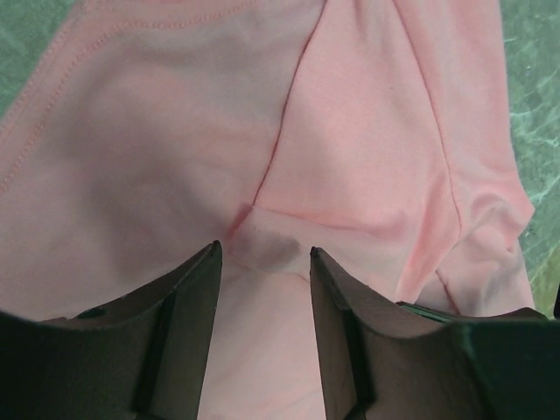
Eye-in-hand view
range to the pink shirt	18.7 centimetres
